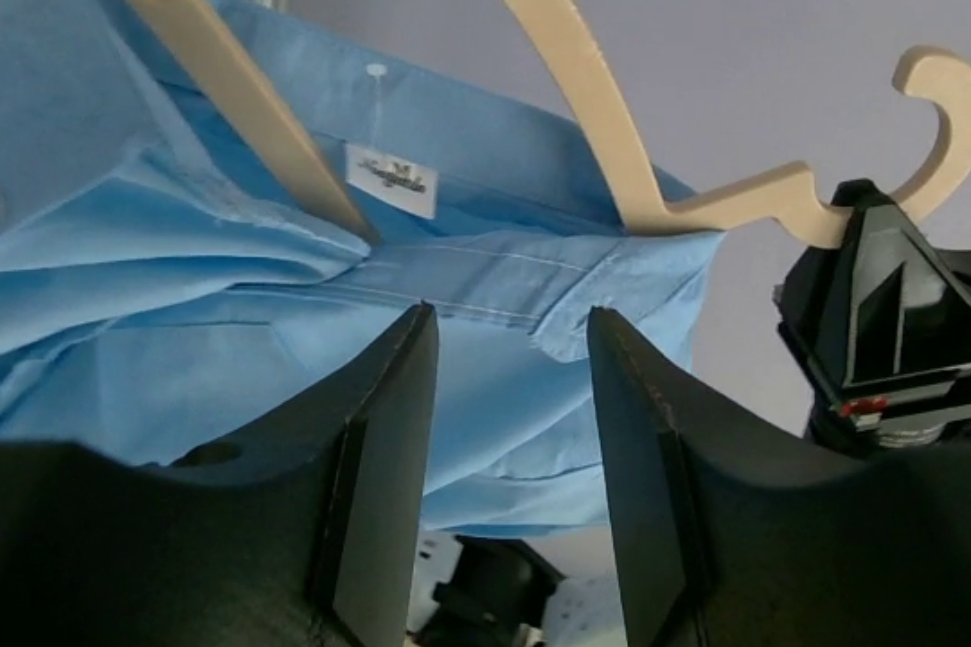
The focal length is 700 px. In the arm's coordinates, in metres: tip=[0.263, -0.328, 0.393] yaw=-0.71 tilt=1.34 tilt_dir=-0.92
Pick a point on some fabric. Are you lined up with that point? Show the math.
Fabric: pixel (150, 295)
Going straight down, the gripper lands at: (49, 215)
Gap right in the picture ≈ -0.003 m
Gap up in the picture ≈ -0.034 m
Picture right, in the arm's axes = (cos(yaw), sin(yaw)) = (cos(-0.71), sin(-0.71)) = (0.758, -0.652)
Picture up, in the arm's axes = (-sin(yaw), cos(yaw)) = (0.652, 0.758)
Move = gap right · picture right + gap up · picture up = -0.003 · (0.758, -0.652) + (-0.034) · (0.652, 0.758) = (-0.024, -0.024) m
Target = tip + move = (0.263, -0.328) + (-0.024, -0.024) = (0.239, -0.352) m
Distance to move = √((-0.024)² + (-0.024)²) = 0.034 m
Lined up (within 0.02 m)? 0.034 ≥ 0.02, so no
